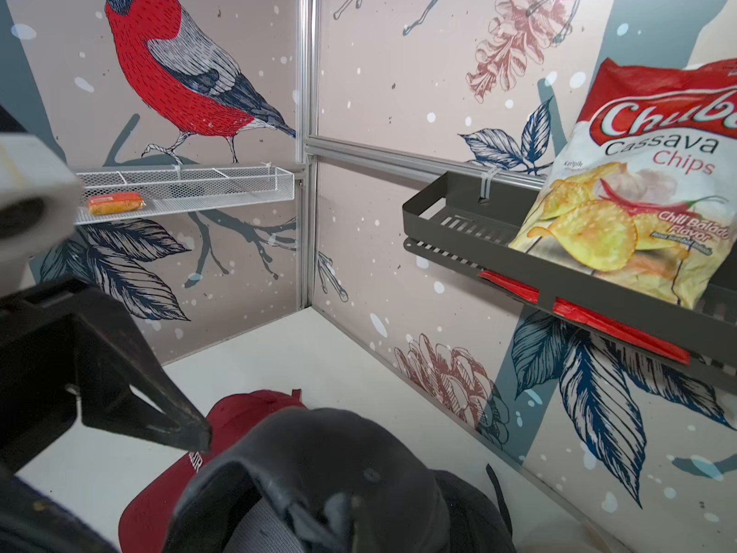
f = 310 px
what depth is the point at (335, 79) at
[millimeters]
approximately 666 mm
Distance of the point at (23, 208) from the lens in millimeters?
approximately 86 mm
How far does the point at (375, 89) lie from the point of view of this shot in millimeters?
approximately 611 mm
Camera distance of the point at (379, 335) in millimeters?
approximately 777 mm
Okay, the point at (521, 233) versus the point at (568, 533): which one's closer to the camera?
the point at (521, 233)
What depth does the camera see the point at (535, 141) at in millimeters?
approximately 463 mm
